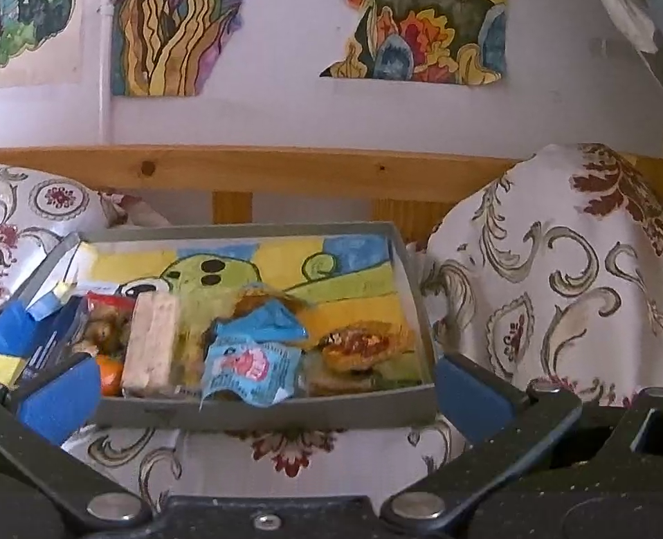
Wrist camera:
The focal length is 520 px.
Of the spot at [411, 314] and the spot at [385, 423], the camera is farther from the spot at [411, 314].
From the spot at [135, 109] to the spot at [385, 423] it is 533 millimeters.
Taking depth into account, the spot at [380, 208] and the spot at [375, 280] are 134 millimeters apart.
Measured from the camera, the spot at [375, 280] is 490 millimeters away.
